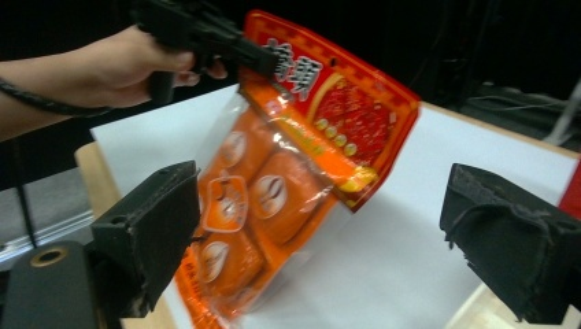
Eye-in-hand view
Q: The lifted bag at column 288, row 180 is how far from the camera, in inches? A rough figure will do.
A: 9 in.
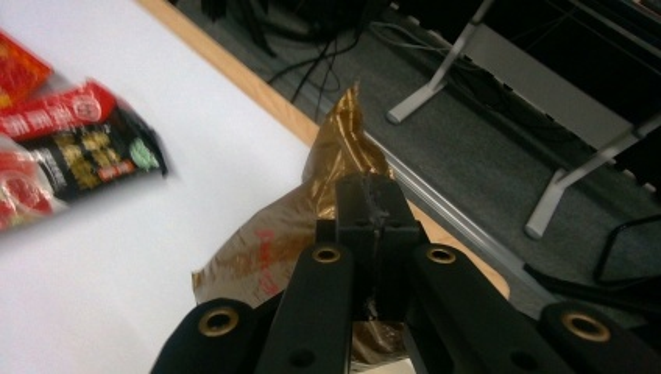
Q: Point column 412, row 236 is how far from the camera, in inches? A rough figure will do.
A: 3 in.
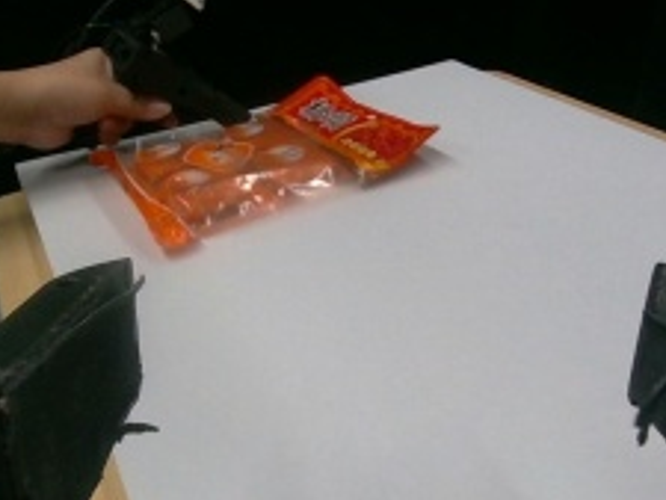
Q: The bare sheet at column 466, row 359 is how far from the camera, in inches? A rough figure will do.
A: 14 in.
